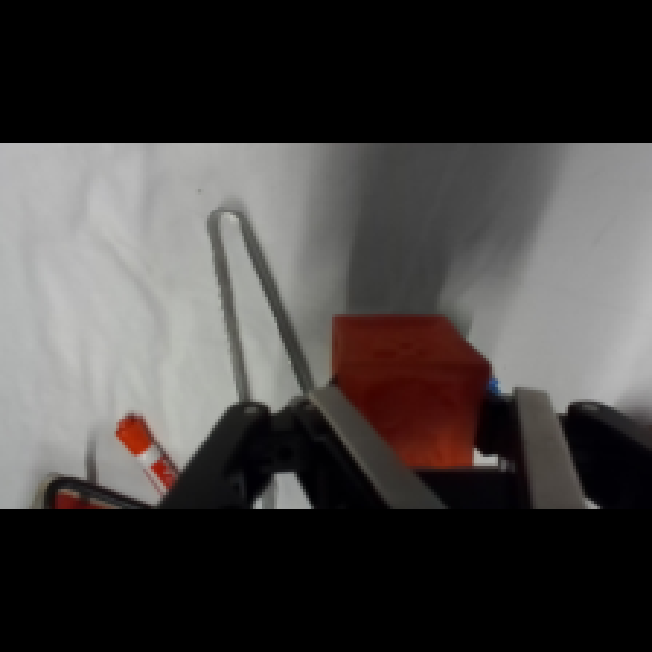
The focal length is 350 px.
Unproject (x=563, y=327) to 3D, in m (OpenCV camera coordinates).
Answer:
(0.163, -0.002, 0.243)

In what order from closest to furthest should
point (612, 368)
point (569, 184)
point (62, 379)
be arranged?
point (569, 184) < point (612, 368) < point (62, 379)

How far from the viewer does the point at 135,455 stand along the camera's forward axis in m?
0.276

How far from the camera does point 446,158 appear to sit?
0.706ft

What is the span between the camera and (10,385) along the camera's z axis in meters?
0.277

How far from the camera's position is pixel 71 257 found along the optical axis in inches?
9.60

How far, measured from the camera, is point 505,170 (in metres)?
0.216

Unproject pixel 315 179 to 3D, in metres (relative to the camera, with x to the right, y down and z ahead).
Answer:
(-0.007, -0.096, 0.221)

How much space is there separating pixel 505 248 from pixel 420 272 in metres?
0.056

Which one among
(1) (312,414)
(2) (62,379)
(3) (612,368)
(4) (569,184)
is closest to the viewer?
(1) (312,414)

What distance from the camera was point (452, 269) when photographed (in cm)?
23.5

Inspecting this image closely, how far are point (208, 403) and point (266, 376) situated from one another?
2.06 inches

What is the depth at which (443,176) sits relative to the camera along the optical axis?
0.715 ft

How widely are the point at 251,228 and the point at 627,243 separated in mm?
242

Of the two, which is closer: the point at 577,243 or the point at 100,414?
the point at 577,243

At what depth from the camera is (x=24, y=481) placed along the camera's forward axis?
12.02 inches

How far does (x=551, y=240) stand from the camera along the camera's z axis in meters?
0.227

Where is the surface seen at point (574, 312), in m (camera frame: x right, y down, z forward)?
(0.169, -0.012, 0.240)

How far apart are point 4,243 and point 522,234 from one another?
0.349 m

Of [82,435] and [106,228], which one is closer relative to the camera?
[106,228]

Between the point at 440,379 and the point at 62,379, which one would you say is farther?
the point at 62,379

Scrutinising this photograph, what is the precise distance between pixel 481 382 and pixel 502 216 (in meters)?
0.146

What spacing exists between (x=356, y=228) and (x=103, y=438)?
0.856 ft
